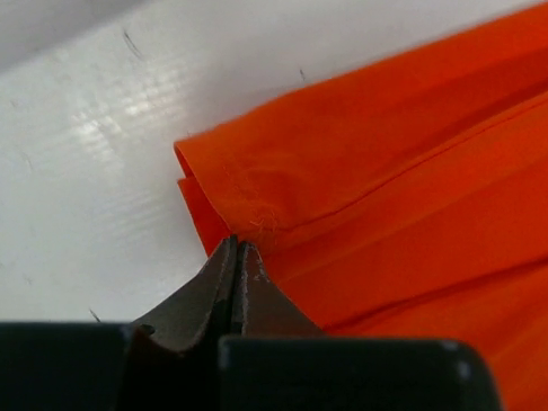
1. between the surface at (175, 314) and the surface at (112, 148) which is further from camera
Of the surface at (175, 314) and the surface at (112, 148), the one with the larger depth is the surface at (112, 148).
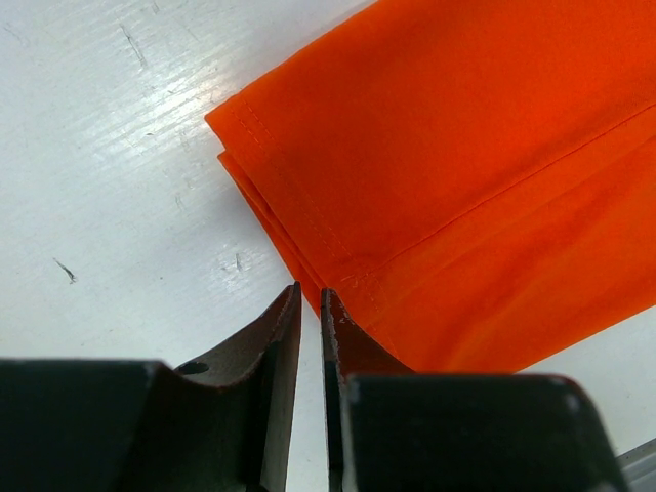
2. between the surface at (265, 271) and the surface at (318, 24) which is further from camera
Of the surface at (265, 271) and the surface at (318, 24), the one with the larger depth is the surface at (265, 271).
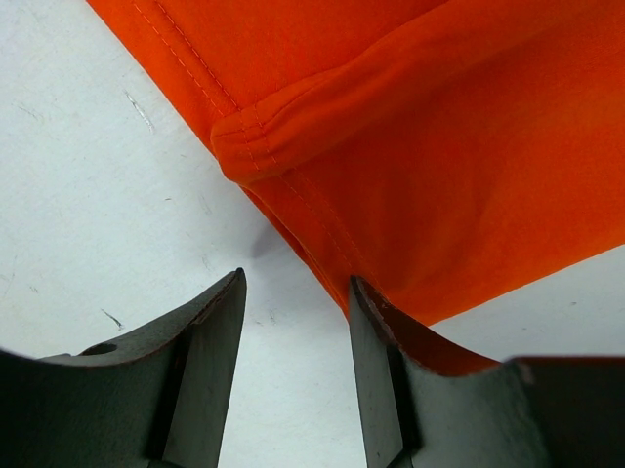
3. between the surface at (255, 30) and the surface at (335, 276) which is further from camera
Of the surface at (255, 30) and the surface at (335, 276), the one with the larger depth is the surface at (335, 276).
